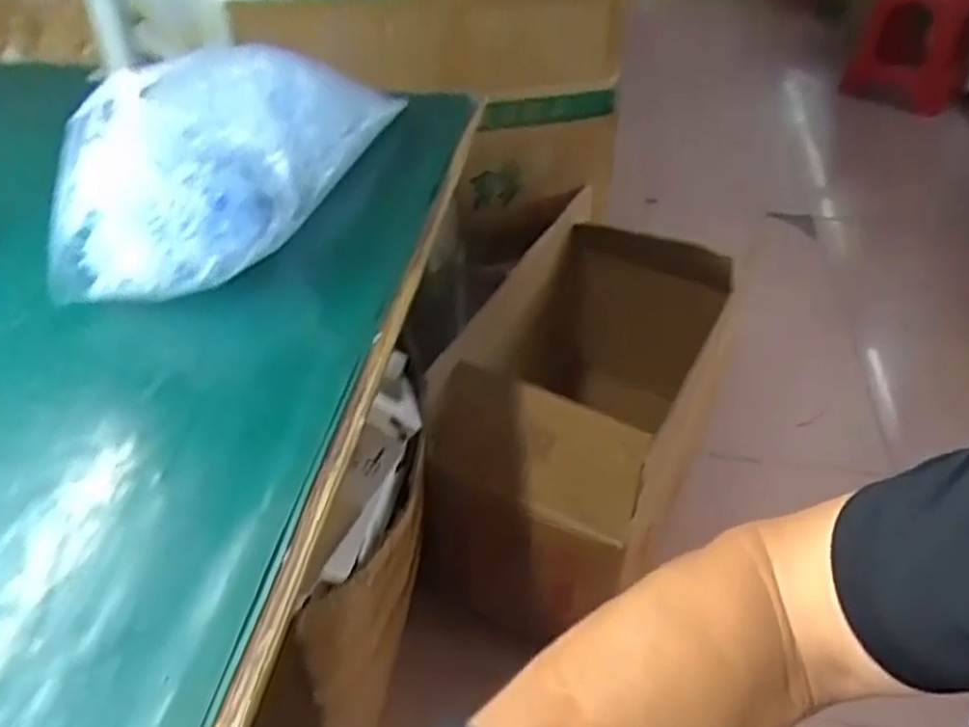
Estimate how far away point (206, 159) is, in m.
0.561
